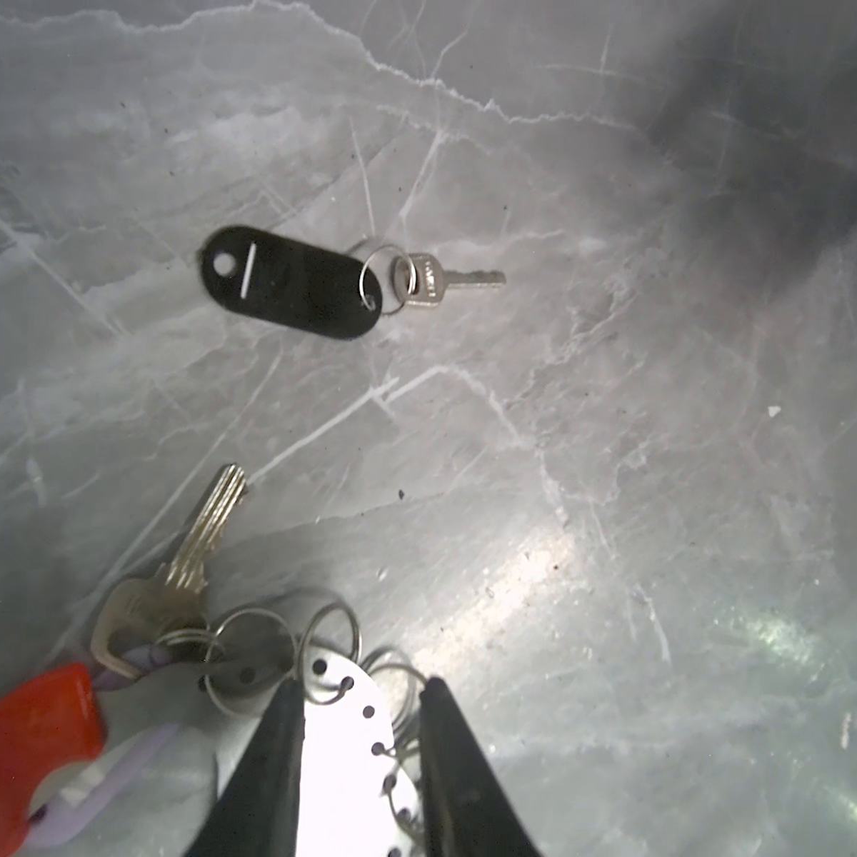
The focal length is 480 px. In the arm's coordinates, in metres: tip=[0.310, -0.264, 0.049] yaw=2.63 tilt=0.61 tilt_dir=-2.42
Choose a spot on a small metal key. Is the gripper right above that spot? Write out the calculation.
Small metal key: pixel (152, 605)
Where the gripper would land: (329, 650)
Gap right in the picture ≈ -0.045 m
Gap up in the picture ≈ 0.014 m
Picture right, in the arm's axes = (cos(yaw), sin(yaw)) = (cos(2.63), sin(2.63)) = (-0.872, 0.490)
Picture up, in the arm's axes = (-sin(yaw), cos(yaw)) = (-0.490, -0.872)
Move = gap right × picture right + gap up × picture up = -0.045 × (-0.872, 0.490) + 0.014 × (-0.490, -0.872) = (0.032, -0.034) m
New position = tip + move = (0.310, -0.264) + (0.032, -0.034) = (0.342, -0.298) m
Distance to move = √(0.032² + (-0.034)²) = 0.047 m
Lined up (within 0.02 m)? 0.047 ≥ 0.02, so no
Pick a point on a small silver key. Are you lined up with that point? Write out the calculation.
Small silver key: pixel (423, 287)
Where the gripper would land: (329, 650)
Gap right in the picture ≈ 0.026 m
Gap up in the picture ≈ 0.095 m
Picture right, in the arm's axes = (cos(yaw), sin(yaw)) = (cos(2.63), sin(2.63)) = (-0.872, 0.490)
Picture up, in the arm's axes = (-sin(yaw), cos(yaw)) = (-0.490, -0.872)
Move = gap right × picture right + gap up × picture up = 0.026 × (-0.872, 0.490) + 0.095 × (-0.490, -0.872) = (-0.069, -0.070) m
New position = tip + move = (0.310, -0.264) + (-0.069, -0.070) = (0.241, -0.334) m
Distance to move = √((-0.069)² + (-0.070)²) = 0.098 m
Lined up (within 0.02 m)? 0.098 ≥ 0.02, so no
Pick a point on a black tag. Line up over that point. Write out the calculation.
Black tag: pixel (281, 281)
Where the gripper would land: (329, 650)
Gap right in the picture ≈ -0.015 m
Gap up in the picture ≈ 0.092 m
Picture right, in the arm's axes = (cos(yaw), sin(yaw)) = (cos(2.63), sin(2.63)) = (-0.872, 0.490)
Picture up, in the arm's axes = (-sin(yaw), cos(yaw)) = (-0.490, -0.872)
Move = gap right × picture right + gap up × picture up = -0.015 × (-0.872, 0.490) + 0.092 × (-0.490, -0.872) = (-0.032, -0.088) m
New position = tip + move = (0.310, -0.264) + (-0.032, -0.088) = (0.278, -0.352) m
Distance to move = √((-0.032)² + (-0.088)²) = 0.094 m
Lined up to begin with (within 0.02 m)? 0.094 ≥ 0.02, so no
